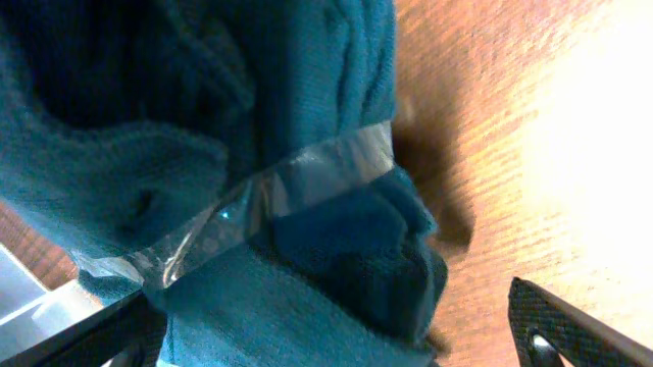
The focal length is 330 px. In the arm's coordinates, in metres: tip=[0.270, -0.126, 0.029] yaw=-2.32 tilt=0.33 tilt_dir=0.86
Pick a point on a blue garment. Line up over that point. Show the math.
Blue garment: at (307, 294)
Spot straight below the gripper: (322, 303)
Gap right in the image: about -0.003 m
Gap up in the image: about 0.009 m
Image right, in the arm's axes = (cos(yaw), sin(yaw)) = (cos(-2.32), sin(-2.32)) = (-0.681, -0.732)
Image up, in the arm's axes = (-sin(yaw), cos(yaw)) = (0.732, -0.681)
Move = gap right * image right + gap up * image up = -0.003 * (-0.681, -0.732) + 0.009 * (0.732, -0.681) = (0.009, -0.004) m
New position = tip + move = (0.270, -0.126) + (0.009, -0.004) = (0.279, -0.130) m
Length of the move = sqrt(0.009^2 + (-0.004)^2) = 0.010 m
Lined up to begin with (within 0.02 m)? 0.010 < 0.02, so yes
